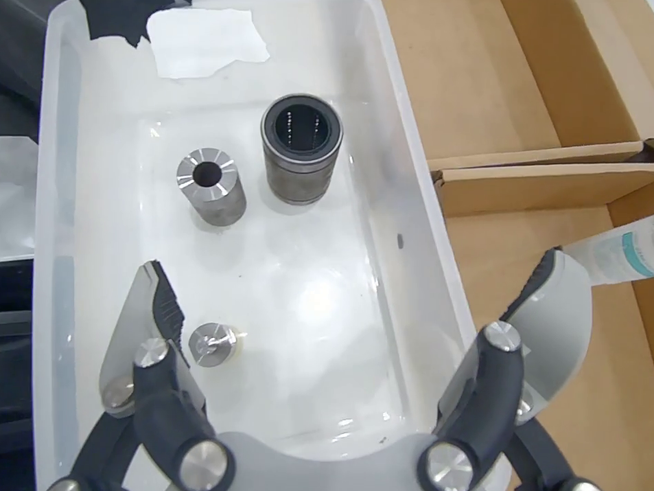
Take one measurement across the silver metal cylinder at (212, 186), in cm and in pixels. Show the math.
Actual size ≈ 3.6 cm
Edge pixels: (191, 203), (237, 169)
Size in the image = √((237 − 191)² + (203 − 169)²) = 57 px
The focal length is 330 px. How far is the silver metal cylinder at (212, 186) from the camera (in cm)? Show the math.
Distance = focal length × actual size ÷ size in the image = 330 × 3.6 ÷ 57 = 20.8 cm
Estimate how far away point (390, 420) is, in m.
0.235
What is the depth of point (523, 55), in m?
0.339
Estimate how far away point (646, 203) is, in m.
0.268
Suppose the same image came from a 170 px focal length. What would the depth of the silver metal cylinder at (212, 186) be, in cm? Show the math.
Distance = focal length × actual size ÷ size in the image = 170 × 3.6 ÷ 57 = 10.7 cm
